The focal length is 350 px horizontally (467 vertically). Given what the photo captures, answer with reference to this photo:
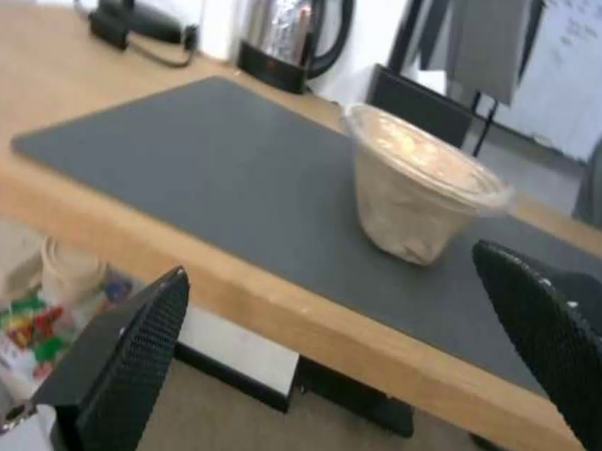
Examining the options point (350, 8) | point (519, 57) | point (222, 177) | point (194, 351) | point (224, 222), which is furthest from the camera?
point (519, 57)

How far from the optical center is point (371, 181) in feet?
0.828

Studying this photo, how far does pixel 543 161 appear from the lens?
2.264 m

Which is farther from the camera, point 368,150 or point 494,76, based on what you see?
point 494,76

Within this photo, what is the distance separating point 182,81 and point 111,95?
0.139 metres

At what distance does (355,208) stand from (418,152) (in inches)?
4.03

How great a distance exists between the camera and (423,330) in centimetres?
20.8

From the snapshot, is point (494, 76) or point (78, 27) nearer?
point (78, 27)

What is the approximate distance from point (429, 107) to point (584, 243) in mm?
351

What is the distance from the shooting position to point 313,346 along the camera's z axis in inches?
6.86

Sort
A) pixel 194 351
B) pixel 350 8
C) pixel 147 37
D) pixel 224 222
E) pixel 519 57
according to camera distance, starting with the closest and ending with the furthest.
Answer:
pixel 224 222
pixel 147 37
pixel 350 8
pixel 194 351
pixel 519 57

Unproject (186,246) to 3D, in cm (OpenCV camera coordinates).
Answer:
(-6.0, 0.8, 18.0)

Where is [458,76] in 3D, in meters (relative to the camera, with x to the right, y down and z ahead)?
(0.814, -0.577, 1.767)

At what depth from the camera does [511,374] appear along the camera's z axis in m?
0.210

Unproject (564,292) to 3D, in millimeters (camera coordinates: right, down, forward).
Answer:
(65, 12, 83)

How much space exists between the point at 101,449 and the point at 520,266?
0.111 meters

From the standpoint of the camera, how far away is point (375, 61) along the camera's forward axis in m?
0.746

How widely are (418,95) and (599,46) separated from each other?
6.873 ft

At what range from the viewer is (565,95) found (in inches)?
81.79

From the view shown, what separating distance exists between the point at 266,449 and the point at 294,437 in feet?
0.326

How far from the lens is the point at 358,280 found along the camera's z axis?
0.226 meters

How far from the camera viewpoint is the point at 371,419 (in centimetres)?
113.7
